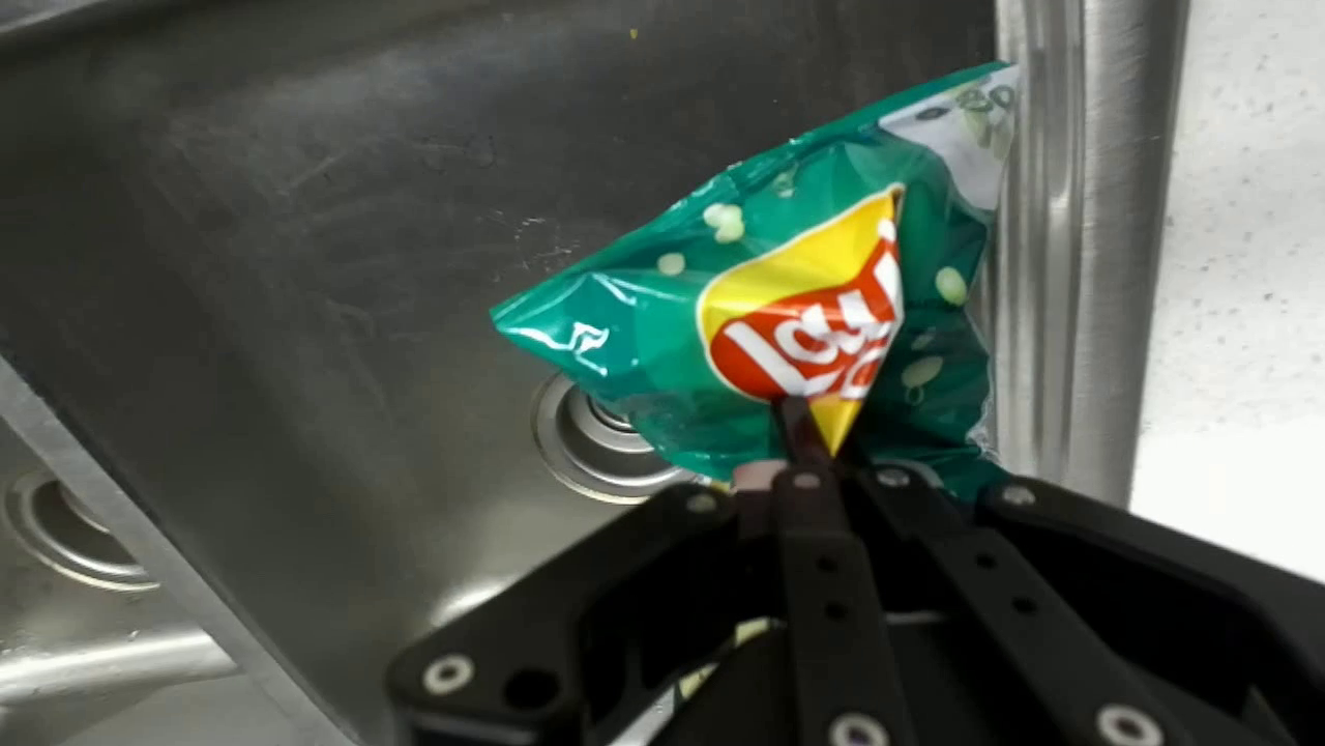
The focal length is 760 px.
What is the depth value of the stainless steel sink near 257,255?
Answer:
38.7 centimeters
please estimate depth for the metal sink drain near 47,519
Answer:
50.1 centimeters
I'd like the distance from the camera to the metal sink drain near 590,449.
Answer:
49.9 centimeters
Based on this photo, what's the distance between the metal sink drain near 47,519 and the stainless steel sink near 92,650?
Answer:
12.2 centimeters
